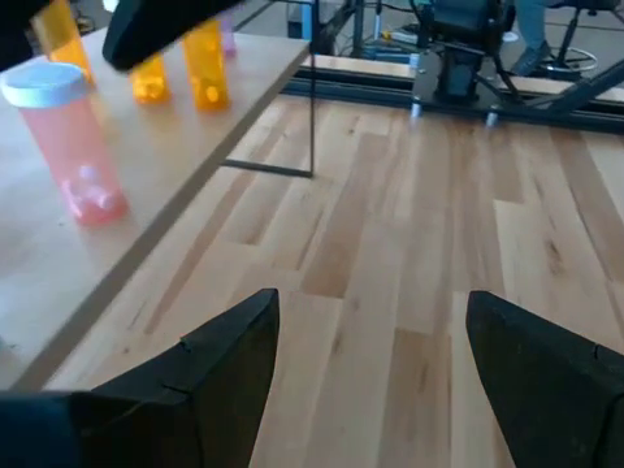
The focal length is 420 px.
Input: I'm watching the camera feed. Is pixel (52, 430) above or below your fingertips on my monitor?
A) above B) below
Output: B
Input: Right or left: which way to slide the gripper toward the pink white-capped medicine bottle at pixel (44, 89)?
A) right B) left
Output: B
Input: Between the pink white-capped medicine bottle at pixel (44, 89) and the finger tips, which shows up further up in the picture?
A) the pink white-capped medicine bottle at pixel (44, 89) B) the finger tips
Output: A
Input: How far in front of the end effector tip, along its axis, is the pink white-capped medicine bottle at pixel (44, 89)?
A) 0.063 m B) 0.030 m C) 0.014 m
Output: A
